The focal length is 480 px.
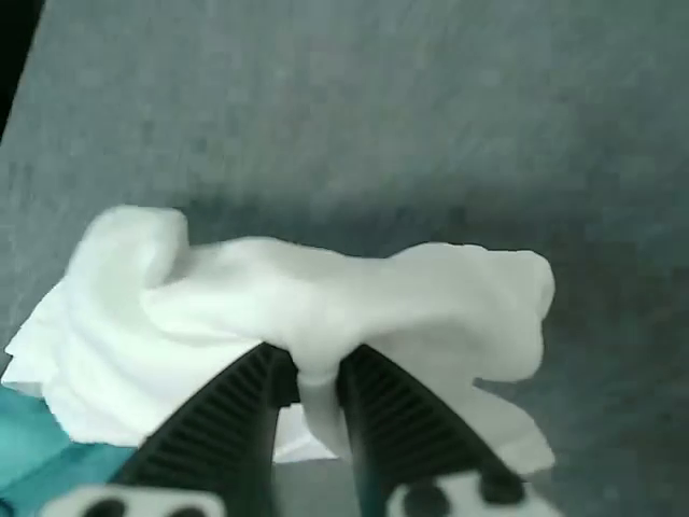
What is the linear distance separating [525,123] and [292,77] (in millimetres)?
136

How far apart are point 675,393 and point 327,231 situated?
0.182m

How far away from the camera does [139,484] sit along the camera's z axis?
0.080 m

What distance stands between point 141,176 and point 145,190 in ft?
0.034

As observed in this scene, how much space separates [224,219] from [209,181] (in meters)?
0.026

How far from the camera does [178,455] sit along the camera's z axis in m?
0.086

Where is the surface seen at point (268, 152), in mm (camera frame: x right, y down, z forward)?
(-44, -63, 287)

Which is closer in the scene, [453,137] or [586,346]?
[586,346]

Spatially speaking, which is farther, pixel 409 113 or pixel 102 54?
pixel 102 54

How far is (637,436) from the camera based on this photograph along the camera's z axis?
21.8cm

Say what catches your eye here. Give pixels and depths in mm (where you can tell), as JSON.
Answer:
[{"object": "white shirt", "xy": [324, 284]}, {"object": "teal cloth", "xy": [32, 458], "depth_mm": 235}]

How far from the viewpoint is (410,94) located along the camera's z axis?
27.0 centimetres

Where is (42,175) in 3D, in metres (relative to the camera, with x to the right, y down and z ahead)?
(-0.201, -0.057, 0.327)

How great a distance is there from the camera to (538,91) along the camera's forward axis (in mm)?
252

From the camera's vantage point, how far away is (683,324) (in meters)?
0.221

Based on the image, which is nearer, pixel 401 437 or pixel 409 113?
pixel 401 437

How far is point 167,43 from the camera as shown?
31.7 centimetres

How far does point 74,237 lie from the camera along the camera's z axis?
31.0 cm
